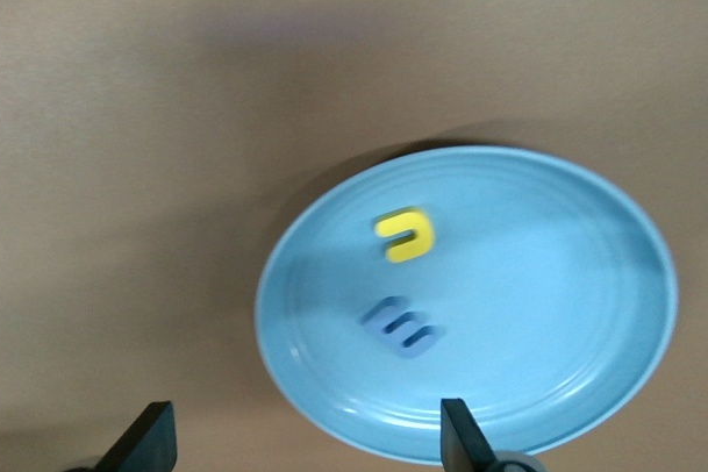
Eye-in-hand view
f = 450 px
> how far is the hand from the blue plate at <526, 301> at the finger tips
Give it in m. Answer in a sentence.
The Euclidean distance from the gripper fingertips to the blue plate at <526, 301> is 0.129 m.
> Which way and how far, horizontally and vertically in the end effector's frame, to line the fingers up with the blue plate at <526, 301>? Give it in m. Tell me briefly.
Move 0.107 m to the right and 0.022 m up.
